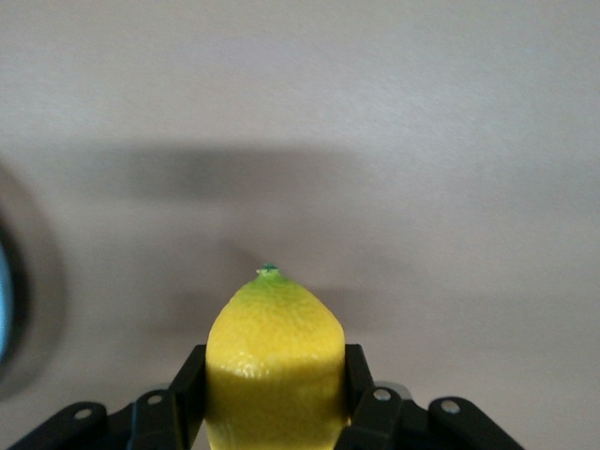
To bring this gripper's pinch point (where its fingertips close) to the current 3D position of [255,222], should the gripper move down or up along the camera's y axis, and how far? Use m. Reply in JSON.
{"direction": "up", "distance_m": 0.062}

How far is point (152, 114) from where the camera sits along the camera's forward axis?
206mm

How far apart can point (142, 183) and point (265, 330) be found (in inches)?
5.25

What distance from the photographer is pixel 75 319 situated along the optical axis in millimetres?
235

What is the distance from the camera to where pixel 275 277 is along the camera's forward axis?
161mm

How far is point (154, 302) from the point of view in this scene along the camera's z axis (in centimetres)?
23.1

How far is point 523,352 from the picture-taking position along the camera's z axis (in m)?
0.228

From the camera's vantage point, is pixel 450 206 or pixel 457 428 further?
pixel 450 206

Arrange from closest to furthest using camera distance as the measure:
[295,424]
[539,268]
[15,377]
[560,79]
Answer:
1. [295,424]
2. [560,79]
3. [539,268]
4. [15,377]

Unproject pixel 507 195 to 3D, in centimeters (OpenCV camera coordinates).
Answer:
(11.9, -1.8, 20.8)

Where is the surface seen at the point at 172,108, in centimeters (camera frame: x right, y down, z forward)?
(-7.4, -6.7, 20.5)

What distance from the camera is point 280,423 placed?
0.120 metres

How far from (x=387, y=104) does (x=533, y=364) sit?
188 millimetres

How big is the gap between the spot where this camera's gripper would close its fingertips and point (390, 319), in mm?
91

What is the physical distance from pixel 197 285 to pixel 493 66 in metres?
0.212

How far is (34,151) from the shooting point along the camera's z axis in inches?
8.40

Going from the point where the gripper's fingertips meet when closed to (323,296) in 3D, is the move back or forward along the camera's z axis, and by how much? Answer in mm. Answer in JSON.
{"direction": "forward", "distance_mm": 61}

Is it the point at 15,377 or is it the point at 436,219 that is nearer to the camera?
the point at 436,219

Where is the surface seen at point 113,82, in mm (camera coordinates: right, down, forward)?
(-106, -82, 203)

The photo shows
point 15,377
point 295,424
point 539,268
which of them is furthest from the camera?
point 15,377

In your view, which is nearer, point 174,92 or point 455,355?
point 174,92

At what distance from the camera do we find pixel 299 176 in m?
0.210

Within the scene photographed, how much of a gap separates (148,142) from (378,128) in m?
0.132

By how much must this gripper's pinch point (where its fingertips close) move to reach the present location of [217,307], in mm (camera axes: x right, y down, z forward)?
(-43, -8, 66)

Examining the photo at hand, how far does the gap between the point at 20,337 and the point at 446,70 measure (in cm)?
31.3

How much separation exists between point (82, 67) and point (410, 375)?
0.271 metres

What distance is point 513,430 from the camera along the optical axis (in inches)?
9.47
